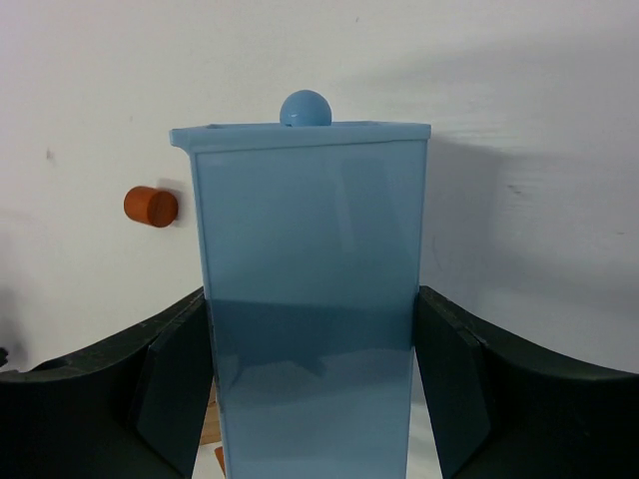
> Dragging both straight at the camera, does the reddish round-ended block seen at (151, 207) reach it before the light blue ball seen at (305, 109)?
no
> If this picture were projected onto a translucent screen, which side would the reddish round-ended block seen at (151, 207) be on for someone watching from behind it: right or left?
right
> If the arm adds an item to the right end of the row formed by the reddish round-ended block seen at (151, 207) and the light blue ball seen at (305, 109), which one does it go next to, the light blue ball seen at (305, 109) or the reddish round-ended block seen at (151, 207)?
the light blue ball
